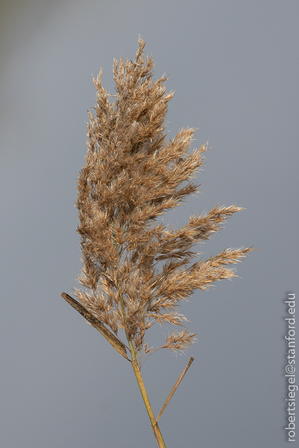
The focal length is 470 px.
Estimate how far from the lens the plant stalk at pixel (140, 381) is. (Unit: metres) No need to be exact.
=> The depth is 0.41 metres.
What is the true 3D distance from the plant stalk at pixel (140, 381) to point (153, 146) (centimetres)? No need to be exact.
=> 22 centimetres
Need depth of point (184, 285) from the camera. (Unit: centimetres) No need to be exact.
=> Maybe 41 centimetres.
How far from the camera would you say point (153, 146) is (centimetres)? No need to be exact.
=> Looks like 44 centimetres.
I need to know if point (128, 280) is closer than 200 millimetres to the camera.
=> no
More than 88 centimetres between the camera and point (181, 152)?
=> no
